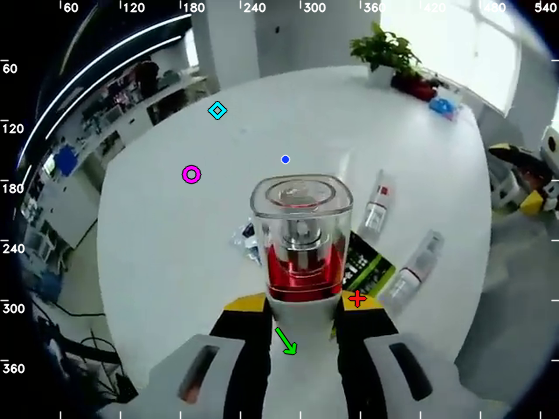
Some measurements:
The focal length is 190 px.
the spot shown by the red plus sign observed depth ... 9.2 cm
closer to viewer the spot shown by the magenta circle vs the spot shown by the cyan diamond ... The spot shown by the magenta circle
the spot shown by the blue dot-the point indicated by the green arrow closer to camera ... The point indicated by the green arrow
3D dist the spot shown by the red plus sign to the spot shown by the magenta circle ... 37.4 cm
